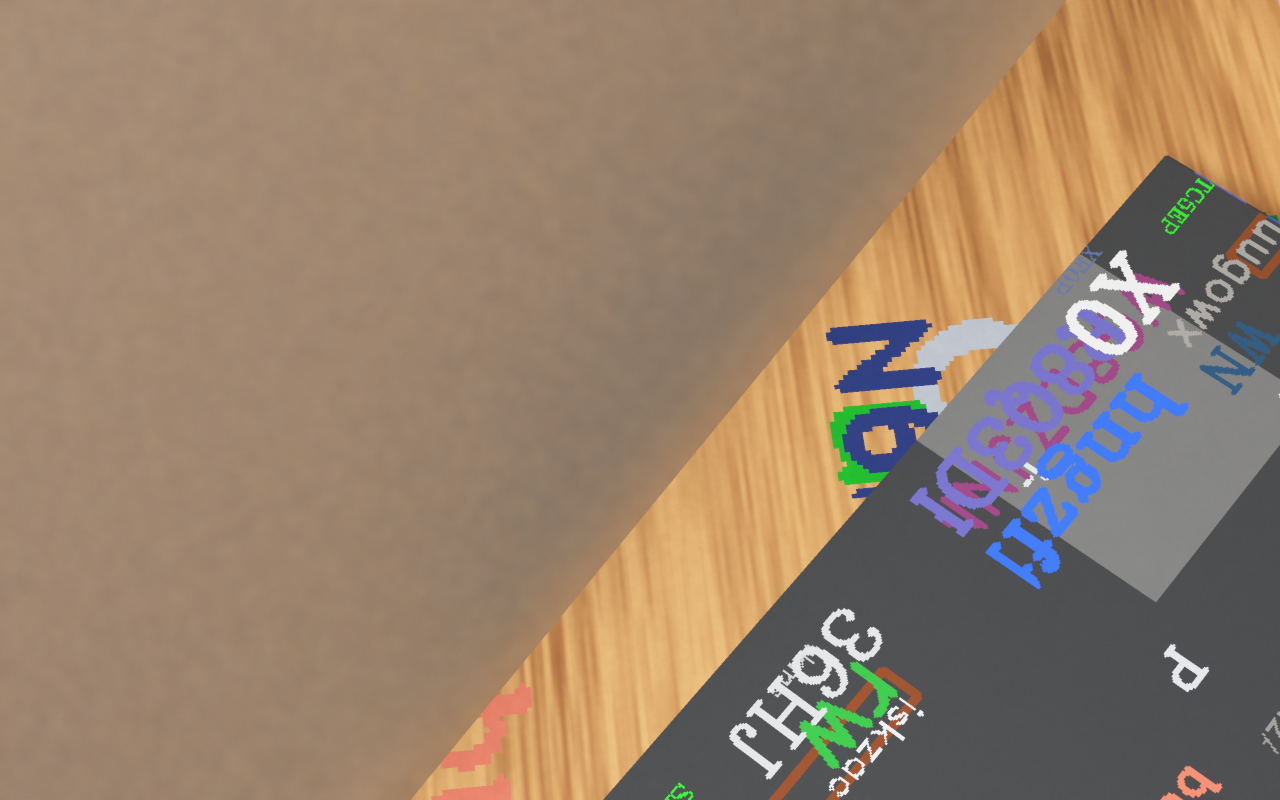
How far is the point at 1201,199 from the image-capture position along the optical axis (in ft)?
1.152

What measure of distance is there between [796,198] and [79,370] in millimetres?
152

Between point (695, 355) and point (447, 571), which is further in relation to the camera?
point (695, 355)

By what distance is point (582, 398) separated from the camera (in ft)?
0.975

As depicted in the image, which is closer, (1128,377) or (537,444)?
(537,444)

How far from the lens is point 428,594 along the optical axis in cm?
28.8

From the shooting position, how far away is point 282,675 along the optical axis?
26.3 cm

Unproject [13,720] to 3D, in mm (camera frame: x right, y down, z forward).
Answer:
(-57, 29, 215)

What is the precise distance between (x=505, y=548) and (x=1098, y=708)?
8.1 cm

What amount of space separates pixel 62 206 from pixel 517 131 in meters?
0.070

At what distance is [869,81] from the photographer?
32.7 centimetres

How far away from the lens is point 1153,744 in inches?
12.13

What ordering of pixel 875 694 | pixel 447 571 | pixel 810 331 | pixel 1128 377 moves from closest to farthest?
pixel 447 571, pixel 875 694, pixel 1128 377, pixel 810 331

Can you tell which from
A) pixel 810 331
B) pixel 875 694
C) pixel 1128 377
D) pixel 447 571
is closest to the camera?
pixel 447 571

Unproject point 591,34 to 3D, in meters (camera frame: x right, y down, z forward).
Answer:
(-0.005, -0.037, 0.242)

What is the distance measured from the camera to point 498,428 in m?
0.278

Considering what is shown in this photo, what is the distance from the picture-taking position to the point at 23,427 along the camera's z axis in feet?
0.625

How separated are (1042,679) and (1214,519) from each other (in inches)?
1.37

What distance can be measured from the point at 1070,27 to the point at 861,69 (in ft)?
0.266

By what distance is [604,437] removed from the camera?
312mm

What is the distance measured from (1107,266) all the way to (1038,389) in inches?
0.94

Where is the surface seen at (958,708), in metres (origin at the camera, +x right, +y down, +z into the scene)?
(0.042, 0.041, 0.311)
